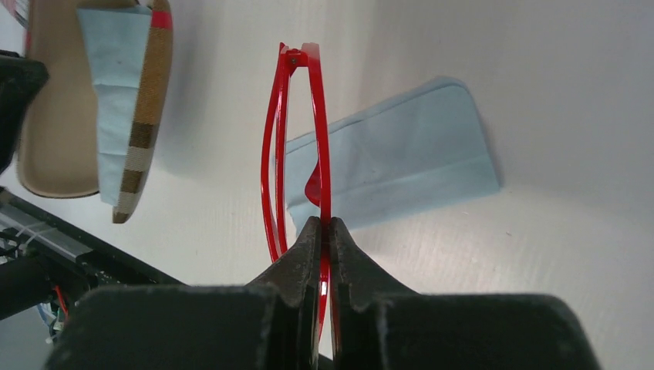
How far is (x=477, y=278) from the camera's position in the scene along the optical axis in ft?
0.626

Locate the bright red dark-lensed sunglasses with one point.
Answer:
[324, 169]

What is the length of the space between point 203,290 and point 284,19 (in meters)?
0.212

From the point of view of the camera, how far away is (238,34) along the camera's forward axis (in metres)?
0.228

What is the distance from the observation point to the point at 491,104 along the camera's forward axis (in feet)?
0.554

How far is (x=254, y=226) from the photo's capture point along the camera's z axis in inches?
10.19

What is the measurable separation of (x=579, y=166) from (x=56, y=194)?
0.334 meters

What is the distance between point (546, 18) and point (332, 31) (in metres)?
0.110

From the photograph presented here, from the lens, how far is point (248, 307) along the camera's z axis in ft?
0.108

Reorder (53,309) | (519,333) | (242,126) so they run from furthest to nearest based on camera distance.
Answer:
1. (53,309)
2. (242,126)
3. (519,333)

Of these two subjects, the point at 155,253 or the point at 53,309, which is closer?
the point at 155,253

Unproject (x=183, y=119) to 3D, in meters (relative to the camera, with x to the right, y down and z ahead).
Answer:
(-0.120, -0.053, 0.269)

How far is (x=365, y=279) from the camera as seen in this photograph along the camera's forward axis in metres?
0.080

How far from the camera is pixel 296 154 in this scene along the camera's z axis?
226 mm

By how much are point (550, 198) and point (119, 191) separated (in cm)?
27.2

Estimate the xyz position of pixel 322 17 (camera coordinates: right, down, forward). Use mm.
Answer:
(-4, -101, 199)

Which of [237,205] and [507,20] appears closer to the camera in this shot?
[507,20]

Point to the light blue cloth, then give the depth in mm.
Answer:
[409, 154], 192 mm

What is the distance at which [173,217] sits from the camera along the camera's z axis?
30.1 cm
